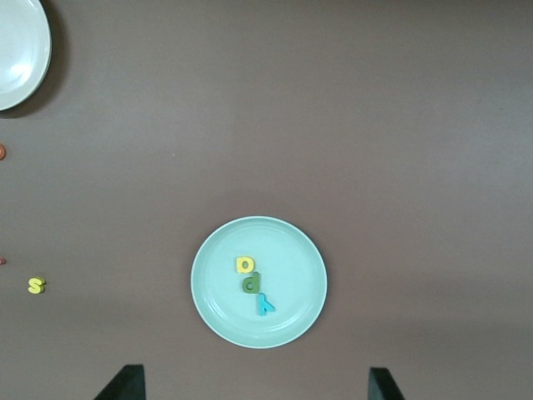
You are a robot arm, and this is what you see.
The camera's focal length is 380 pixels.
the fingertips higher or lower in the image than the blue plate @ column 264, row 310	lower
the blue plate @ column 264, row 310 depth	57.8 centimetres
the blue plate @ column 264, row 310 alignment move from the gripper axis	left: 1.7 centimetres, down: 9.8 centimetres
